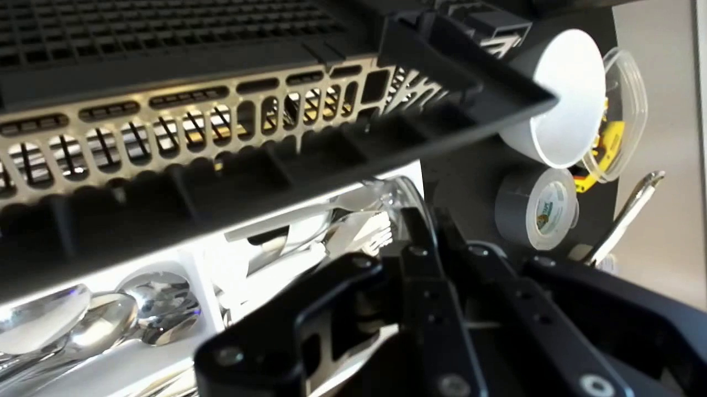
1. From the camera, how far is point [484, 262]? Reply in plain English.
Point [484, 262] is at a depth of 12.2 cm.
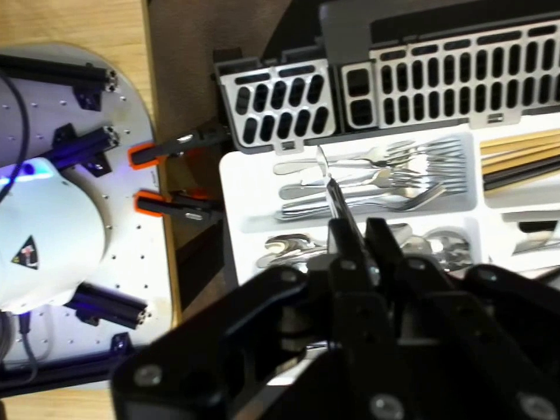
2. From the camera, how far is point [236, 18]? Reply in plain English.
Point [236, 18] is at a depth of 125.3 cm.
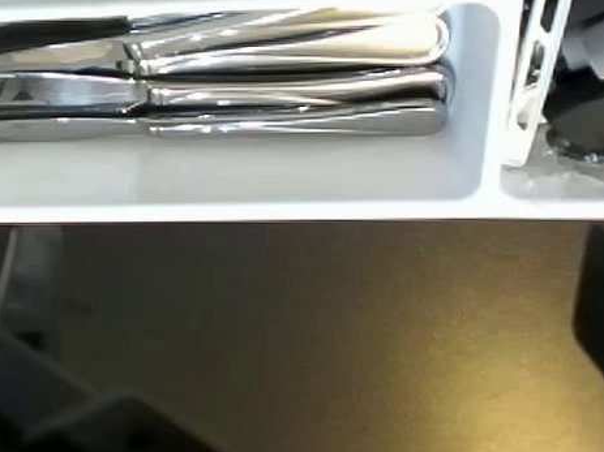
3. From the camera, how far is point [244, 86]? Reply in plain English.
Point [244, 86] is at a depth of 37.1 cm.
